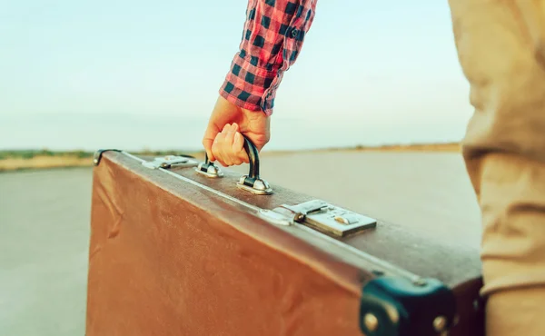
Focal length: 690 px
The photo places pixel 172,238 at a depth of 86 cm.
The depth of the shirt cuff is 97 cm.
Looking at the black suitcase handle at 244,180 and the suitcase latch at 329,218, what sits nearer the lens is the suitcase latch.
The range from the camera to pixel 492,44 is 61 cm.
